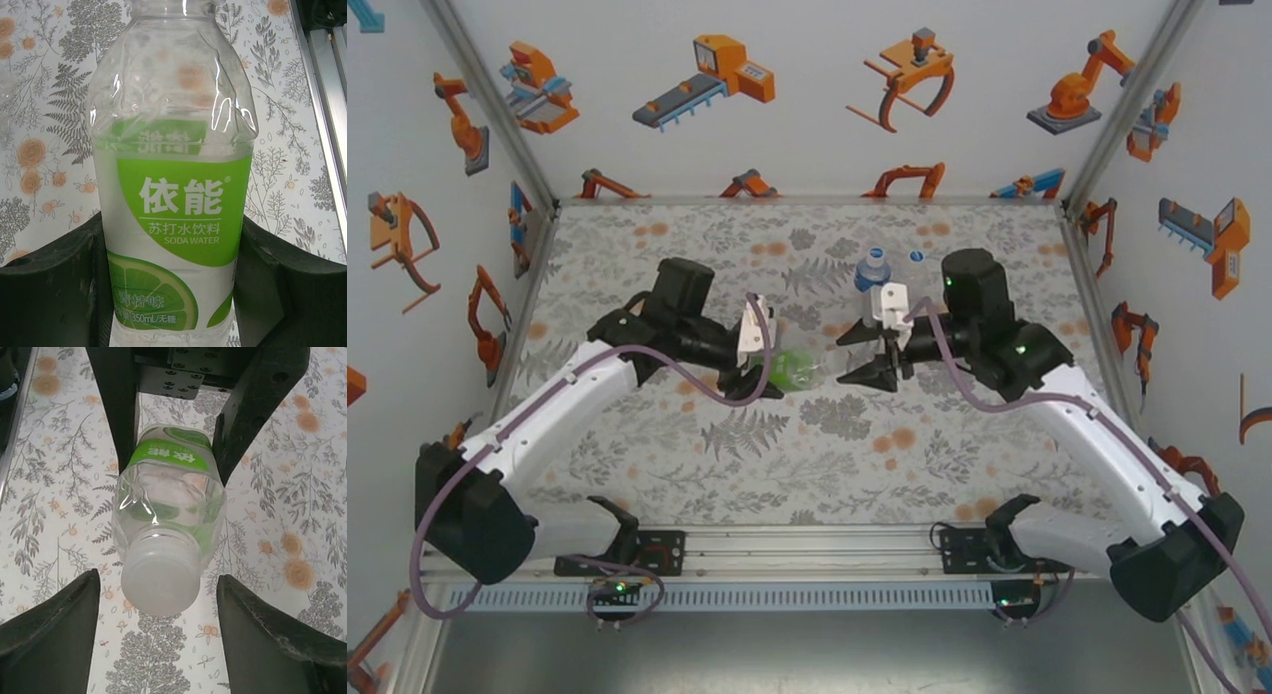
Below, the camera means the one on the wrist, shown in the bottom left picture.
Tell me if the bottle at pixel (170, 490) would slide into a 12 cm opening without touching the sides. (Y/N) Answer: Y
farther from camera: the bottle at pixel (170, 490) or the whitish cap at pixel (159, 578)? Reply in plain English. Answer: Ranking the bottle at pixel (170, 490) and the whitish cap at pixel (159, 578) by depth, the farther comes out as the bottle.
